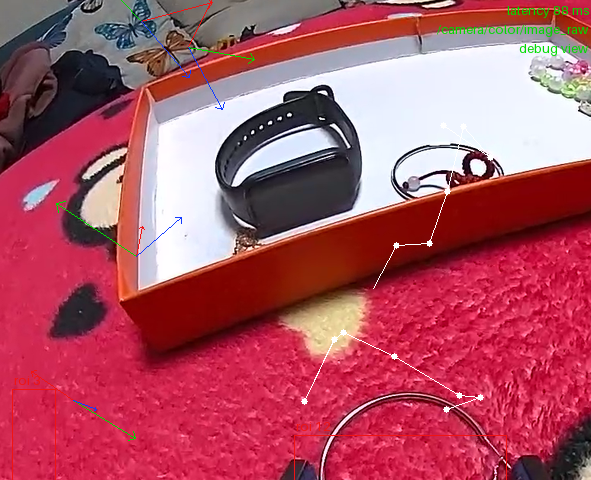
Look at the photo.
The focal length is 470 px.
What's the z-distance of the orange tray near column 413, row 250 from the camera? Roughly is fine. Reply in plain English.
Its depth is about 16 centimetres.
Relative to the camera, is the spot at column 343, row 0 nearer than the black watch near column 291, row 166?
No
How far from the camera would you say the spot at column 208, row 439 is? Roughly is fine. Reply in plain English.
Around 14 centimetres.
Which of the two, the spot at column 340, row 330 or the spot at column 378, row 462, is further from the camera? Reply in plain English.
The spot at column 340, row 330 is farther.
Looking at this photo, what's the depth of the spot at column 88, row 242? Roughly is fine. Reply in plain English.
Depth: 24 centimetres.
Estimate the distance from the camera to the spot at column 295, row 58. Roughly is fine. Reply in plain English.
It's roughly 30 centimetres from the lens.
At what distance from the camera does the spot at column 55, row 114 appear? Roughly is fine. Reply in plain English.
Depth: 121 centimetres.
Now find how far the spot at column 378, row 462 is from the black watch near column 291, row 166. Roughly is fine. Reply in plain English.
Around 11 centimetres, point to point.
